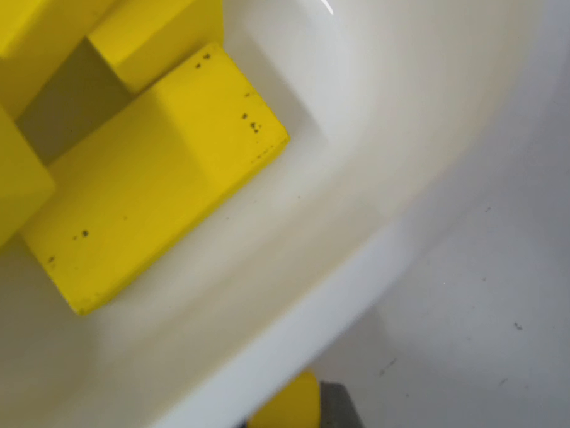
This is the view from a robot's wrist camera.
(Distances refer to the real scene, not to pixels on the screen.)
Checking: how far is the spot at pixel 259,101 from the spot at pixel 2,353? -> roughly 8.4 cm
How far is the spot at pixel 247,124 from me, looking through this camera? -> About 10.0 cm from the camera.
Give the depth of the spot at pixel 272,79 relative to the camera. -> The depth is 11.7 cm.
What's the spatial distance between the spot at pixel 216,109 and the spot at pixel 513,413? -> Roughly 11.5 cm.
